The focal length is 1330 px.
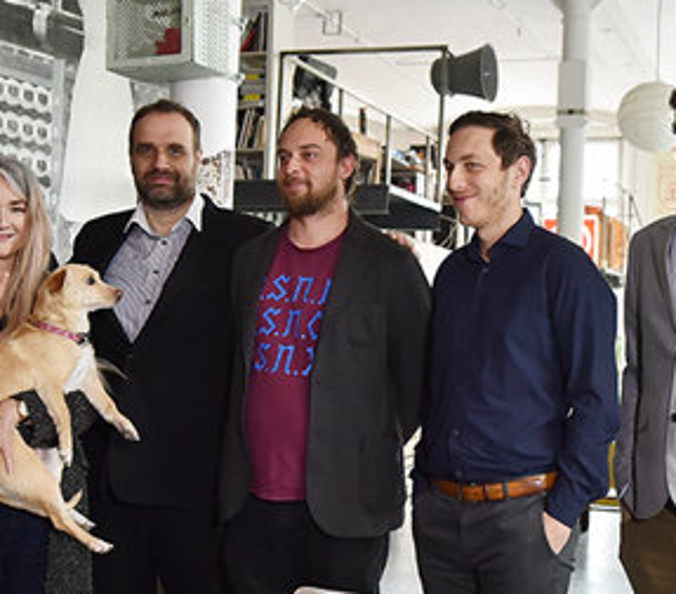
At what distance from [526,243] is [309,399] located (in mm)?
617

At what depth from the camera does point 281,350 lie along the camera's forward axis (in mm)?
3149

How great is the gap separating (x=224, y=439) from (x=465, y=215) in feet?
2.54

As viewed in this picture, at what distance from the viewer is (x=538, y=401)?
3.01 meters

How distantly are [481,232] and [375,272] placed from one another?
0.87 feet

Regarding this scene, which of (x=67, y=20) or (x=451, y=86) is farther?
(x=451, y=86)

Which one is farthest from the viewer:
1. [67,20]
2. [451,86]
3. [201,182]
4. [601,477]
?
[451,86]

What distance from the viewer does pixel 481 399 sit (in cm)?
300

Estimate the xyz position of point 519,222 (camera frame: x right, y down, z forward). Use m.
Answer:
(0.42, -0.17, 3.12)

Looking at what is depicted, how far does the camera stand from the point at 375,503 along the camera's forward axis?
3070 mm

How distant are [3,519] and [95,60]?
412cm

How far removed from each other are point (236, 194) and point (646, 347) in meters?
3.99

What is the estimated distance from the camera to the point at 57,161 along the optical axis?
20.4 feet

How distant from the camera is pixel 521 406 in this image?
9.82 ft

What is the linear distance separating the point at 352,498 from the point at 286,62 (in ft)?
15.9

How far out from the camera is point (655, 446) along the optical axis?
3025 millimetres

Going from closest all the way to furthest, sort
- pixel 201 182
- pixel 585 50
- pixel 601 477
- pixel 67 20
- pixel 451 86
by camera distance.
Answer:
1. pixel 601 477
2. pixel 201 182
3. pixel 67 20
4. pixel 451 86
5. pixel 585 50

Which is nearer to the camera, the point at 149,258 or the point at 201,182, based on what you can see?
the point at 149,258

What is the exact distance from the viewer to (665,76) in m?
17.2

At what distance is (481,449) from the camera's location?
297 cm

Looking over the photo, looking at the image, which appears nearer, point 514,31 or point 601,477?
point 601,477

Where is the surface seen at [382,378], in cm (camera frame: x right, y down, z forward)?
(10, 19, 315)

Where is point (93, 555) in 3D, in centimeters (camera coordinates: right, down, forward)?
(-59, 62, 315)
